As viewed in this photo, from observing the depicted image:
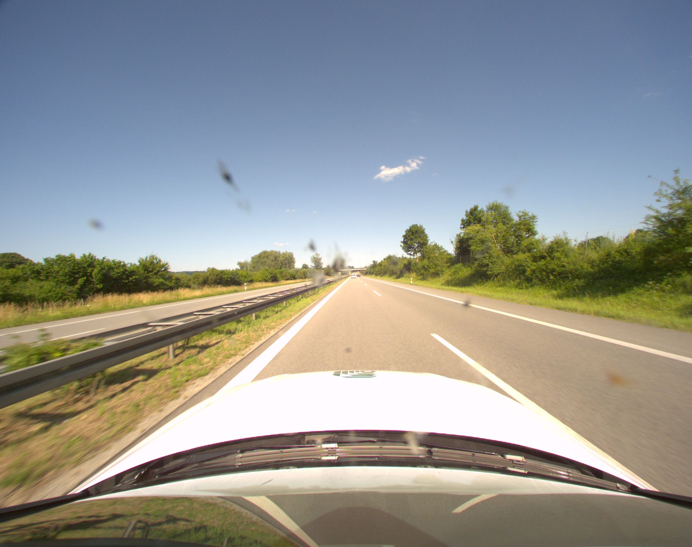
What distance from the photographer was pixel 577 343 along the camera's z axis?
5.40 meters

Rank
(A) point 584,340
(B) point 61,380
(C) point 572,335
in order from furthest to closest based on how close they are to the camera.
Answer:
(C) point 572,335 > (A) point 584,340 > (B) point 61,380

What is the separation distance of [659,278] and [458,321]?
9.80 metres

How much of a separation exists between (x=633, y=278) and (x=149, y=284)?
139 feet

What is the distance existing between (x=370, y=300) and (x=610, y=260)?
12.4 metres

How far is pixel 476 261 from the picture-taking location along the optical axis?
24.4 metres

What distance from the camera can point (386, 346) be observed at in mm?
5414

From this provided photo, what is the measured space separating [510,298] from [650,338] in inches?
361

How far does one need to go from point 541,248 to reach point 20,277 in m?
40.5

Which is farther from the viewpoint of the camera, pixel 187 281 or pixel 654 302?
pixel 187 281

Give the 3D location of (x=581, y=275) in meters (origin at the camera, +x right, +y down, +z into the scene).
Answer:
(12.74, 0.20, 14.33)

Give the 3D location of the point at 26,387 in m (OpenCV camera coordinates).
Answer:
(-3.01, 1.06, 2.41)

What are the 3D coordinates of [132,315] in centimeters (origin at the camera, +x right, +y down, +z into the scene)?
(-1105, 216, 1308)

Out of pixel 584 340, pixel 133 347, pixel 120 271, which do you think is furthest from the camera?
pixel 120 271

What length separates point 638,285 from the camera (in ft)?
36.9

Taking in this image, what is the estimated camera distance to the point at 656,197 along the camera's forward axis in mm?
10295

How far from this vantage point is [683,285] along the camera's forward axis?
9866 millimetres

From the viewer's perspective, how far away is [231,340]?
19.5 feet

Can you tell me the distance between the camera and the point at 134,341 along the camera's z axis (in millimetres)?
3557

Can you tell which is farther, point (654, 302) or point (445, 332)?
point (654, 302)

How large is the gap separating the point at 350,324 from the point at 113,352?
215 inches

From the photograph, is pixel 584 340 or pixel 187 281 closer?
pixel 584 340

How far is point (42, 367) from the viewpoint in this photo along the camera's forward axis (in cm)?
250
